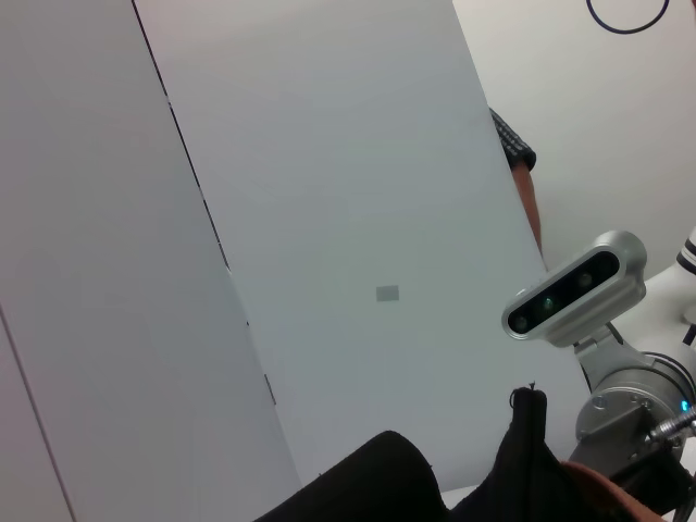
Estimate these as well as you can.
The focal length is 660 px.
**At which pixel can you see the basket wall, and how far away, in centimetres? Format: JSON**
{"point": null, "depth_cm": null}

